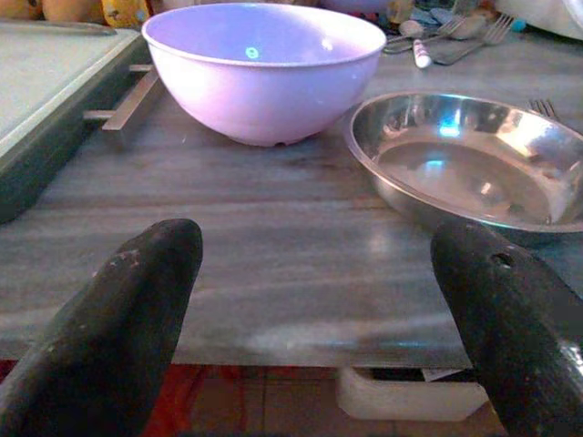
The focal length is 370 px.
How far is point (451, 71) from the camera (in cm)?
38.6
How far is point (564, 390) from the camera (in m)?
0.06
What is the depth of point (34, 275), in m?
0.15
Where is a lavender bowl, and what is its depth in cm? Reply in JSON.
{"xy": [266, 73], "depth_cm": 16.9}
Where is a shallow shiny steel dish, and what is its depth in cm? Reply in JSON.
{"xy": [444, 157], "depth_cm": 23.3}
